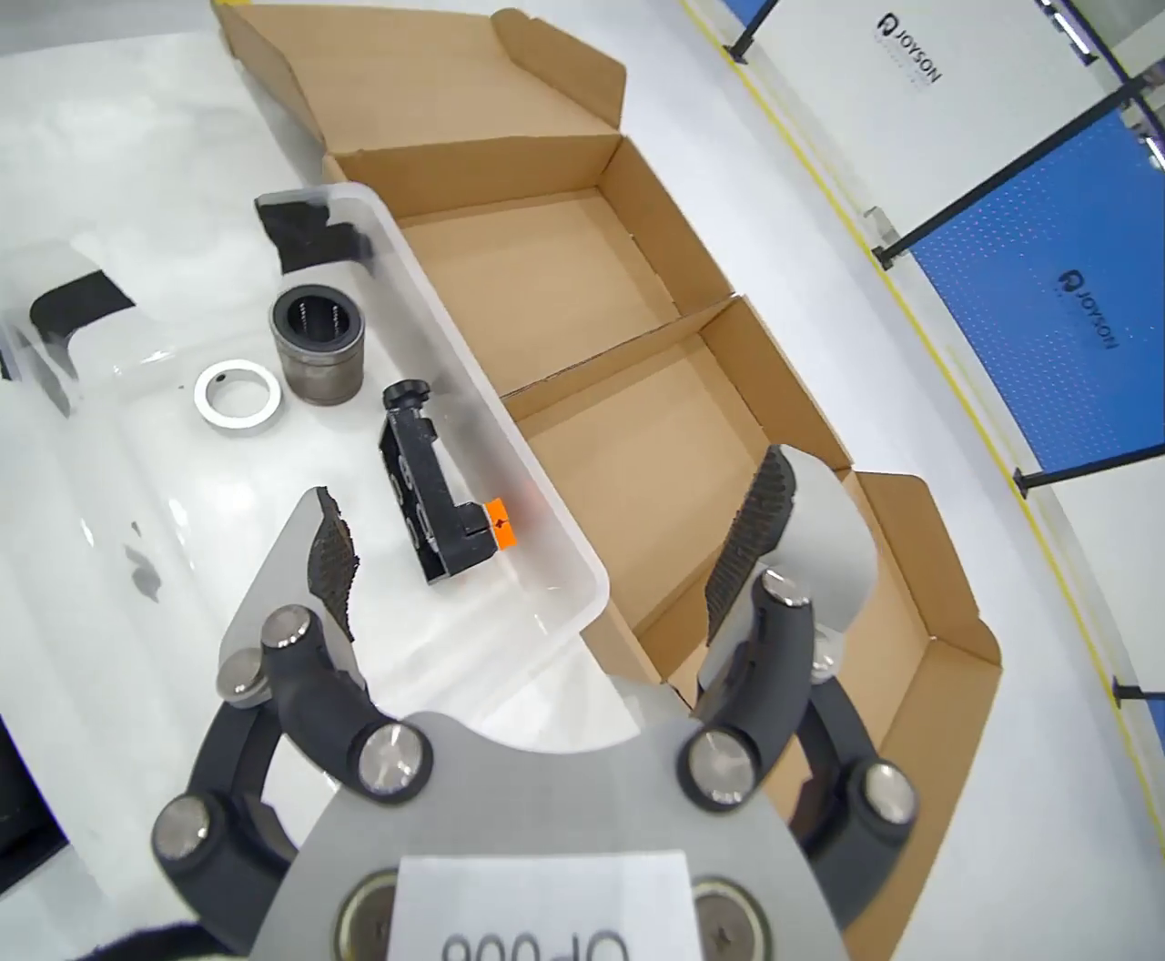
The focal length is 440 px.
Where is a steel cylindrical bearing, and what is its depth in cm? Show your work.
Location: (317, 325)
Edge pixels: (317, 284), (317, 403)
Apparent size = 403 - 284 = 119 px
Actual size ~ 7.7 cm
Distance from the camera = focal length * actual size / apparent size = 440 * 7.7 / 119 = 28.5 cm
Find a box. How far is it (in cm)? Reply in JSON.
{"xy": [644, 381], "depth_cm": 43.8}
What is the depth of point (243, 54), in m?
0.35
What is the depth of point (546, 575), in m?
0.31
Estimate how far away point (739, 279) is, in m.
1.62
